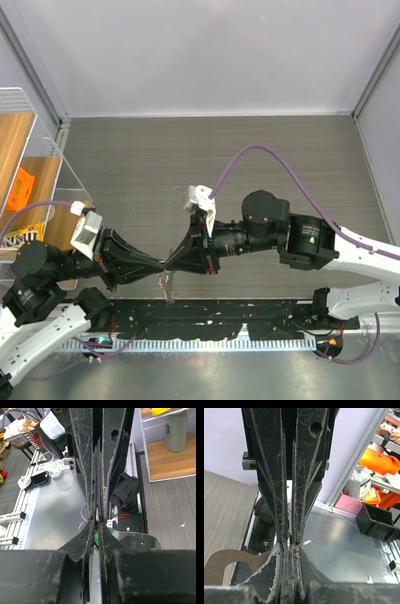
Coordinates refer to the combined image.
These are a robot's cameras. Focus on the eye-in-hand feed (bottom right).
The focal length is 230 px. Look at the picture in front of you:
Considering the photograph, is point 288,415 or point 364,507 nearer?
point 288,415

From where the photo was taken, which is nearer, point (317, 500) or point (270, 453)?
point (270, 453)

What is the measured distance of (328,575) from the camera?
2.093ft

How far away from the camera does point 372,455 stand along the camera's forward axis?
4.774 ft

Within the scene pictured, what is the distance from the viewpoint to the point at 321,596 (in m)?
0.034

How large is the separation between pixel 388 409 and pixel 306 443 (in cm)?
70.6

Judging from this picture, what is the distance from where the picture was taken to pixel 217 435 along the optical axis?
78.5 cm

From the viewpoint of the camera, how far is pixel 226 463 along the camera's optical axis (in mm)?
839

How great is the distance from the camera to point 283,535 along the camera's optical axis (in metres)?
0.147

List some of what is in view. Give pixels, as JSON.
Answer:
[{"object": "grey-beige strap", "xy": [222, 564]}]

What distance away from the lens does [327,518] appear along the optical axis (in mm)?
876

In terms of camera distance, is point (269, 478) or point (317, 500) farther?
point (317, 500)

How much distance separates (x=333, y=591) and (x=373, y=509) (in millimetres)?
943

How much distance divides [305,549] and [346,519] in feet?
1.005

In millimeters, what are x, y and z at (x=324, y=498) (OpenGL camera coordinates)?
(95, 30, -954)

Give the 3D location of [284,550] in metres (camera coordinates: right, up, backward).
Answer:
(-0.011, -0.027, -0.132)

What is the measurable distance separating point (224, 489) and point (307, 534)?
0.329m

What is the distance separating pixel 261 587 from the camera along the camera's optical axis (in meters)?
0.076
